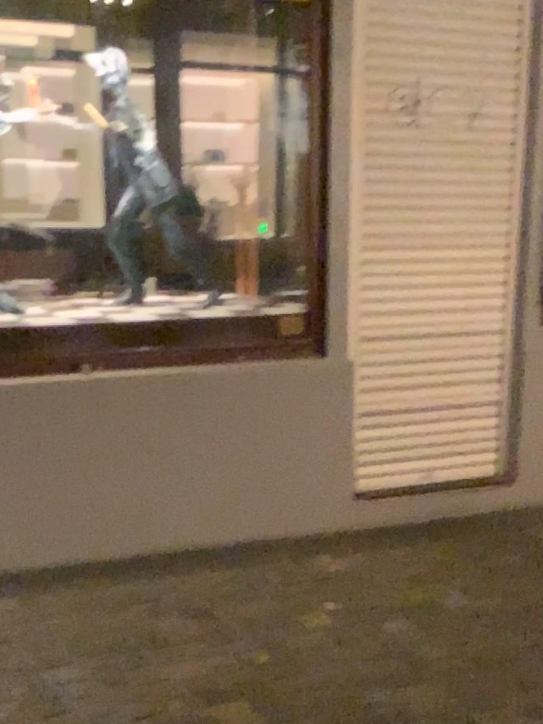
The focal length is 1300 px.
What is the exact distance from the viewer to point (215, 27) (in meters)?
4.76

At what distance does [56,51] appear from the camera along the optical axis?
463cm

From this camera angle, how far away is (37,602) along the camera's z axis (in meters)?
4.07

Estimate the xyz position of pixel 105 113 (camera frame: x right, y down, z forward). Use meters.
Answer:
(-0.58, -0.87, 4.72)

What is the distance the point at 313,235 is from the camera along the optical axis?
4815 mm

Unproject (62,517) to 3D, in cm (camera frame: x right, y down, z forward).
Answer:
(-71, 53, 442)

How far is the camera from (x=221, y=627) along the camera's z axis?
391 cm

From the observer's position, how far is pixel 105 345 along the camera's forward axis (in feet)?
14.9

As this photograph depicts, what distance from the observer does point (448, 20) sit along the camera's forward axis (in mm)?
4963

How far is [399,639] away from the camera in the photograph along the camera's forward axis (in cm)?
386

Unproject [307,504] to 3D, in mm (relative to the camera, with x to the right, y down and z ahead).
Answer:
(134, 533, 4843)

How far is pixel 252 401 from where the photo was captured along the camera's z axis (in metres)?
4.71
